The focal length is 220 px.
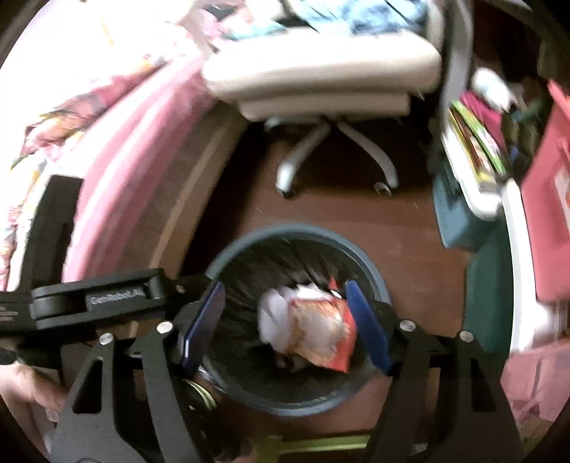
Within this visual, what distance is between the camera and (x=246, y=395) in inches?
8.83

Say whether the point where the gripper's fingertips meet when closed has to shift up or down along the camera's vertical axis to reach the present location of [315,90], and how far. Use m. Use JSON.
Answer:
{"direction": "up", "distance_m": 0.285}

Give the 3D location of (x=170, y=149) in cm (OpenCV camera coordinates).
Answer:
(-26.8, -18.5, 43.8)

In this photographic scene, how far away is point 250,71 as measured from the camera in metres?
0.314

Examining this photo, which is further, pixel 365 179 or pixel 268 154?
pixel 268 154

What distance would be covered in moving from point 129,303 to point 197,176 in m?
0.508

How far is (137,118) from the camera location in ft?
1.188

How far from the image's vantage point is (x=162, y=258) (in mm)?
440

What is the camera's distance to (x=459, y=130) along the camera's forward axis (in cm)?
36.0

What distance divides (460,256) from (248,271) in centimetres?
58.9

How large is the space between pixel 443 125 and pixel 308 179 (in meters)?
0.480

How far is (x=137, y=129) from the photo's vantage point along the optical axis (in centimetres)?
36.2

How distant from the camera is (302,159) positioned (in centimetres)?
65.6

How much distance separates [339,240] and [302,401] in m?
0.230

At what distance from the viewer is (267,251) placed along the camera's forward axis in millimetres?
354

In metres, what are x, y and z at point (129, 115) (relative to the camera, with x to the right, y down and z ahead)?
(-0.353, -0.254, 0.351)

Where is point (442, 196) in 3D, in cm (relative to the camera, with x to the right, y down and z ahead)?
(45.3, -9.4, 51.5)

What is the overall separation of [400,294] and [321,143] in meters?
0.621

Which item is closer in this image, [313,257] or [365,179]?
[313,257]

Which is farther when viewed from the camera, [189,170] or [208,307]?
[189,170]

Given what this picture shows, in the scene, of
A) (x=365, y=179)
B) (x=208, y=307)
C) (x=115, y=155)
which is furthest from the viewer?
(x=365, y=179)

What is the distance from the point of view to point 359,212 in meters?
0.642

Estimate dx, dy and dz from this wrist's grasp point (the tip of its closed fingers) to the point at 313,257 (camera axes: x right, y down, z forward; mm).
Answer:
(45, 11, 235)

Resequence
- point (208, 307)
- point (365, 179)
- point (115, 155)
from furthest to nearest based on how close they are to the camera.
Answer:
point (365, 179)
point (115, 155)
point (208, 307)

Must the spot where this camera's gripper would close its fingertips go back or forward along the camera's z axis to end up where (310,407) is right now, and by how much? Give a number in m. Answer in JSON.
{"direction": "forward", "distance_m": 0.072}

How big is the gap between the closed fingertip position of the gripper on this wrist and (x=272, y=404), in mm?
209

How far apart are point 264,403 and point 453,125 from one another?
674mm
